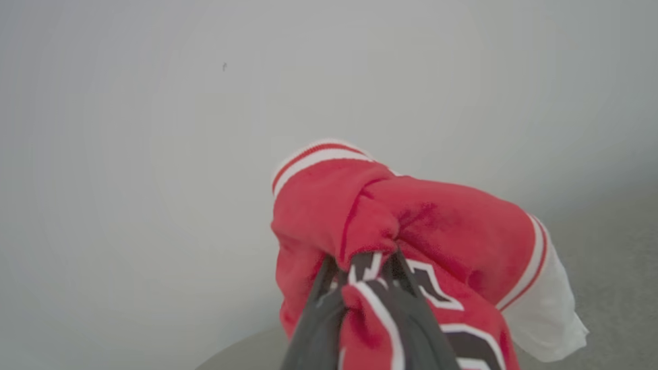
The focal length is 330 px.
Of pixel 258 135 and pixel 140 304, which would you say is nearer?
pixel 258 135

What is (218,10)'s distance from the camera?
15.79 inches

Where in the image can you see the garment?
(421, 226)

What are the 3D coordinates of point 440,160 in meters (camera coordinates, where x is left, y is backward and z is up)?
(-0.173, -0.507, 0.040)

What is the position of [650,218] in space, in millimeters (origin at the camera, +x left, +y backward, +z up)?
(-471, -429, -49)

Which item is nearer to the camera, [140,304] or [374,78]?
[374,78]

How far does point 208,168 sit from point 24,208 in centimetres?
26.2

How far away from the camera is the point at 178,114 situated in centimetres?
46.5

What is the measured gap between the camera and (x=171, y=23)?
0.407m

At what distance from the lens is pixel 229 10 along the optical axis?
0.401 metres

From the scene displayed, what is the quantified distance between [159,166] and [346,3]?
341 millimetres

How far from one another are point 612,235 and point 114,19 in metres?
0.716

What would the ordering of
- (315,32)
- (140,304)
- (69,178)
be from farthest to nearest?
(140,304)
(69,178)
(315,32)

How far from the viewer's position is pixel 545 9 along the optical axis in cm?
39.7

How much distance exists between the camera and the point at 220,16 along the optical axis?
0.404 m

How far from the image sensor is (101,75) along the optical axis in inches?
17.22

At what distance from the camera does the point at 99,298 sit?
603 mm

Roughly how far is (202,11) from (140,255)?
0.410m
